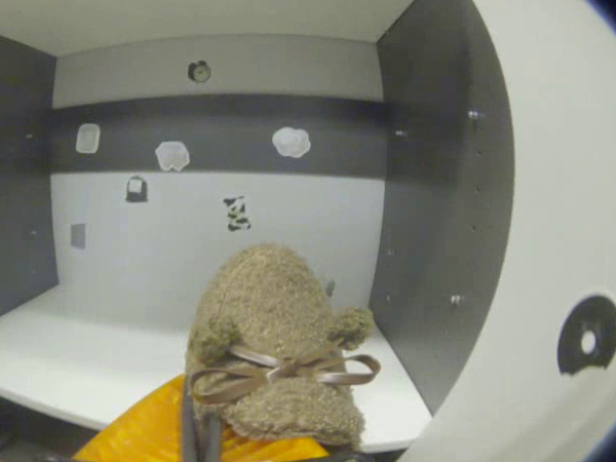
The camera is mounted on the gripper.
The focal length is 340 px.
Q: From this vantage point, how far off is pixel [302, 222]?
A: 45.2 cm
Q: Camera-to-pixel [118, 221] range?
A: 41.3 cm
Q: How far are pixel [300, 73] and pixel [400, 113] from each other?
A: 14.9 cm
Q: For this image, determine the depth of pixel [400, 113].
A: 37.0 cm
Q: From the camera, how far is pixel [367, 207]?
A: 45.9 cm
